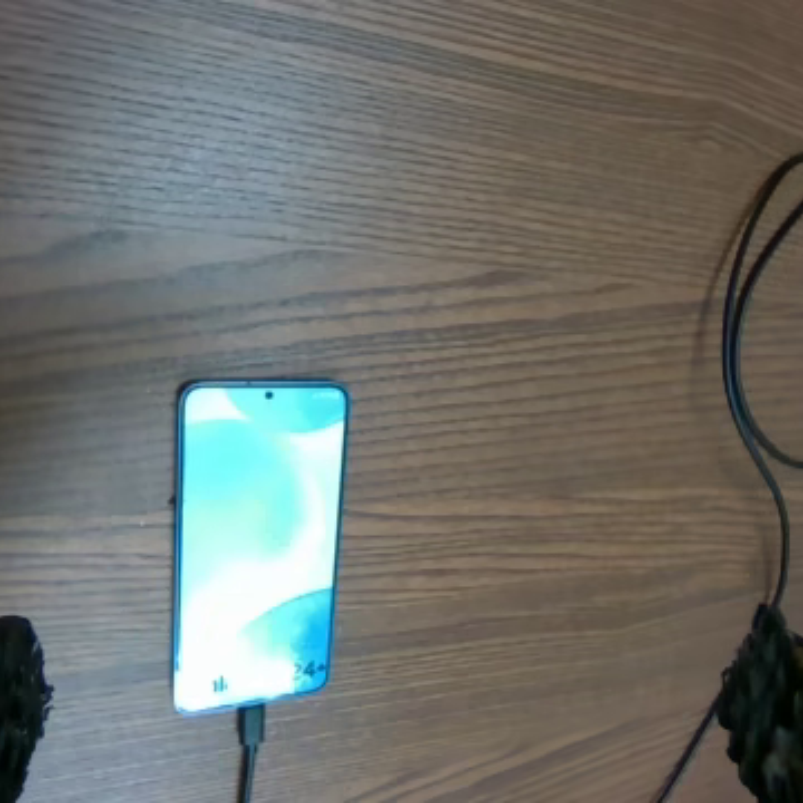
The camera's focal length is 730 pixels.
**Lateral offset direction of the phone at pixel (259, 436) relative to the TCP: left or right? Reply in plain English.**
Horizontally, the phone at pixel (259, 436) is offset from the gripper to the left.

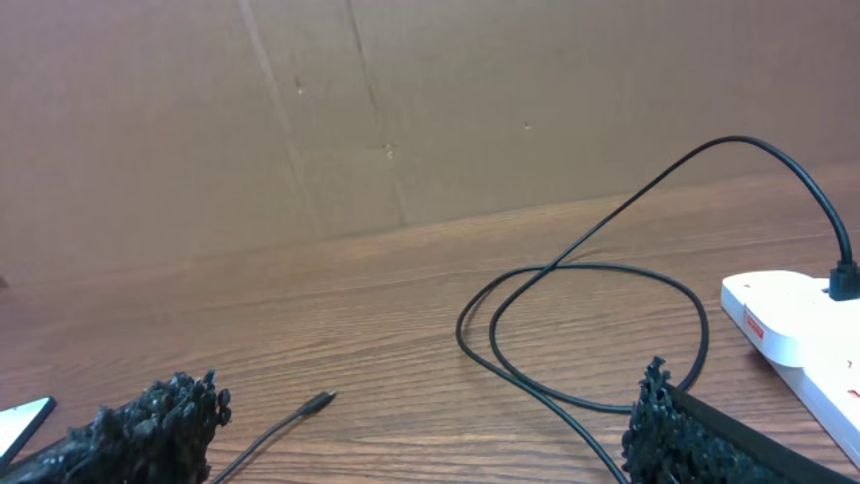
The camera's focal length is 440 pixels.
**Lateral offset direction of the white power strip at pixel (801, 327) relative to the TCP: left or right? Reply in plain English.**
Horizontally, the white power strip at pixel (801, 327) is offset from the gripper to the right.

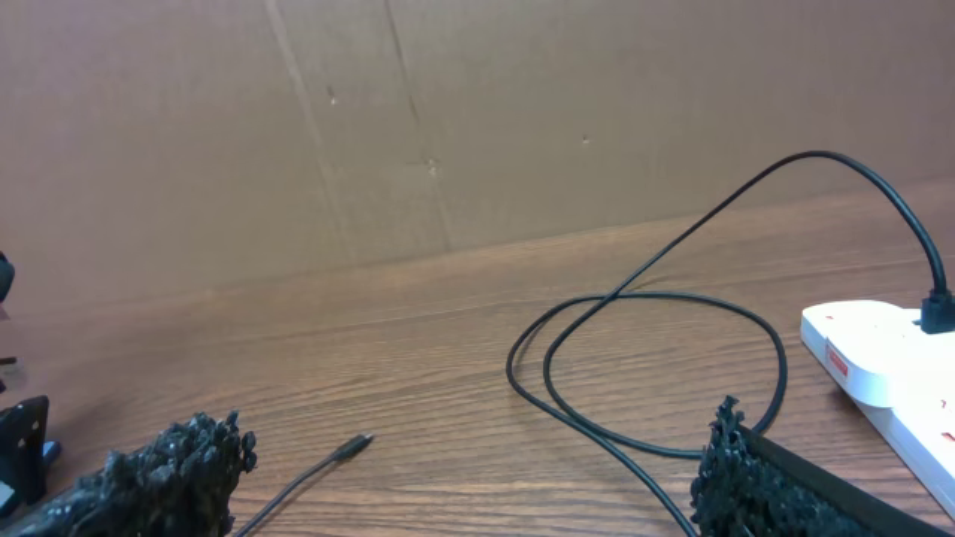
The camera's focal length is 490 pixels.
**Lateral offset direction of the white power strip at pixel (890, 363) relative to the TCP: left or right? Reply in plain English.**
Horizontally, the white power strip at pixel (890, 363) is offset from the gripper to the right.

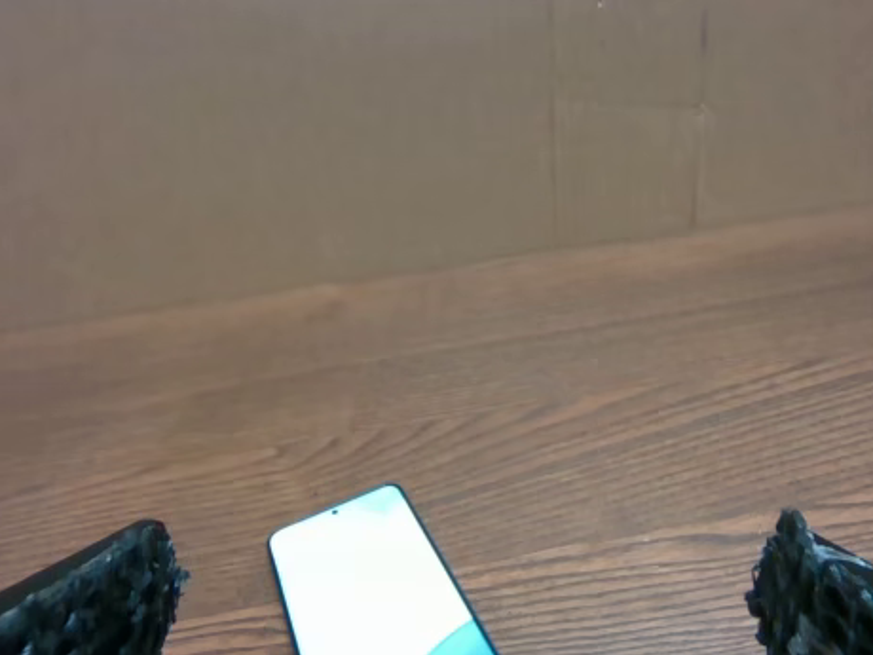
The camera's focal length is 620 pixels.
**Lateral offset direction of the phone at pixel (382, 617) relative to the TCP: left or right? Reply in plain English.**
Horizontally, the phone at pixel (382, 617) is offset from the gripper to the left.

